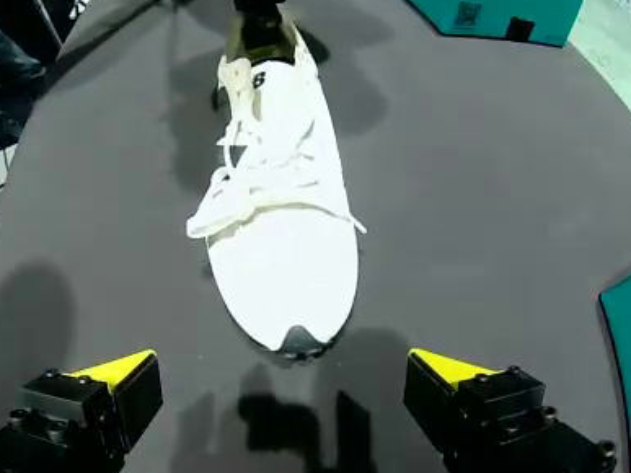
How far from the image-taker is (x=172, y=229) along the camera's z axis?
273 millimetres

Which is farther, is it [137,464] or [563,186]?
[563,186]

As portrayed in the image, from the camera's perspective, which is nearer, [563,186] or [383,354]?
[383,354]

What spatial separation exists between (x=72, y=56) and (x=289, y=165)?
50.6 cm

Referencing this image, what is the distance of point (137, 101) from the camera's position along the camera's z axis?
13.73 inches

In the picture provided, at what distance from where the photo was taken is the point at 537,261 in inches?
10.45

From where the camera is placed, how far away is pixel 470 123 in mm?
338

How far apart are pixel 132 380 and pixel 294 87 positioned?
21.9cm

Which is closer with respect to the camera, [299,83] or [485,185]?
[299,83]

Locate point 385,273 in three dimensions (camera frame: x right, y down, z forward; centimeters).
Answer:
(5.4, 2.8, 26.0)

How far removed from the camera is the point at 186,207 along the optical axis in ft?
0.93

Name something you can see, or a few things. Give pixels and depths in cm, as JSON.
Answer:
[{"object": "shoe", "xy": [276, 185], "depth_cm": 21.7}]

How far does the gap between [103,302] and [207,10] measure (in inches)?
18.60

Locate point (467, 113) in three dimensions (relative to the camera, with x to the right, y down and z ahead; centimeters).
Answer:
(17.3, -13.6, 34.5)

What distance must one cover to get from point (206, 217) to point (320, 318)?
9.8cm

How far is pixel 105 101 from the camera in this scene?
0.35 meters

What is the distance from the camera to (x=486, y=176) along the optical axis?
30.5 centimetres

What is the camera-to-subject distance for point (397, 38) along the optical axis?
1.348ft
